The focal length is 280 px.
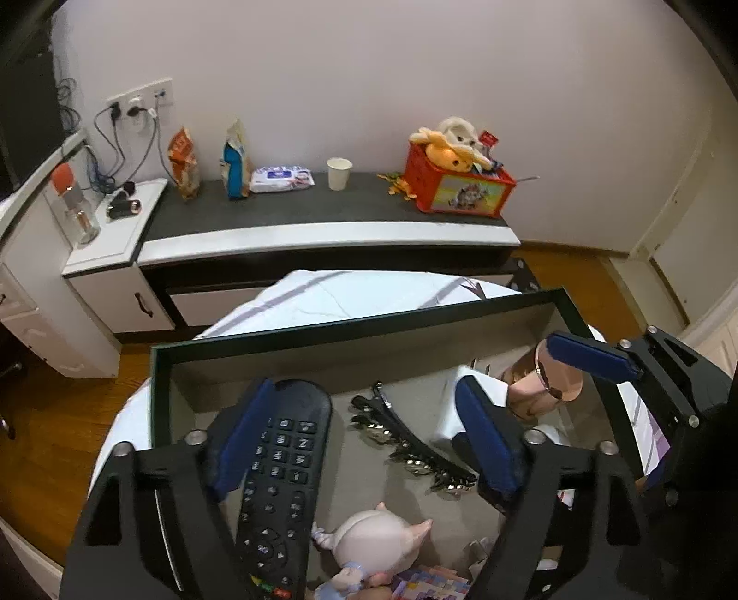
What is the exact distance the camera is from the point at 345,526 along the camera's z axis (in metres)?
0.10

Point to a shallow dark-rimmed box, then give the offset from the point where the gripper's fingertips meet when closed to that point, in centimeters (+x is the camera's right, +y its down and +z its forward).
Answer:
(350, 330), offset (-0.6, -2.1, 1.4)

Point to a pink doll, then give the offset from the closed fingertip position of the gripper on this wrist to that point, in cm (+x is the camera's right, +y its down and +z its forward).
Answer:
[378, 544], offset (0.7, 6.7, -4.2)

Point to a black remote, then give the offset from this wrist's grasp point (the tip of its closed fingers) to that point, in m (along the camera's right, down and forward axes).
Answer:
(281, 466), offset (-0.040, 0.047, -0.008)

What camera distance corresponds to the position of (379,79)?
66.3 cm

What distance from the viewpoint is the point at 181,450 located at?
0.06 m

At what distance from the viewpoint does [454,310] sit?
0.521 ft

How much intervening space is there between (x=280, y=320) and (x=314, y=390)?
0.230 ft

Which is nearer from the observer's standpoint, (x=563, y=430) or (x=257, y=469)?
(x=257, y=469)

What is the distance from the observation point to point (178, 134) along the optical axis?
0.59m

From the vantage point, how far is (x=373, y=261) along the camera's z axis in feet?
2.55

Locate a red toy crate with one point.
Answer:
[456, 184]

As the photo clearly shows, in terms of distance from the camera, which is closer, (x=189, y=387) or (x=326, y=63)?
(x=189, y=387)

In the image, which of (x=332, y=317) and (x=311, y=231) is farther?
(x=311, y=231)

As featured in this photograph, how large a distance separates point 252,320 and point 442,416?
0.15m

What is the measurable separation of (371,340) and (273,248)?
1.881ft

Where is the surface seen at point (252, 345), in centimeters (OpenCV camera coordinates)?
(-5.4, 2.1, 13.2)

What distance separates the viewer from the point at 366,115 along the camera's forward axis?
762 mm

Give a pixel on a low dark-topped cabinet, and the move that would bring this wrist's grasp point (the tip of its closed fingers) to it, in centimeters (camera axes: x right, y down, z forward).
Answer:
(322,207), offset (-11.1, -30.6, 64.0)

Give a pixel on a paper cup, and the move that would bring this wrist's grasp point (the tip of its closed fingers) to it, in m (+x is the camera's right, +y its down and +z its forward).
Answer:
(339, 173), offset (-0.067, -0.422, 0.653)

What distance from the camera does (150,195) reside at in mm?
664

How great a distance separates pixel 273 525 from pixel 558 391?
0.17m

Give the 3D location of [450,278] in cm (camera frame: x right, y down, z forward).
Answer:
(8.2, -2.4, 25.3)
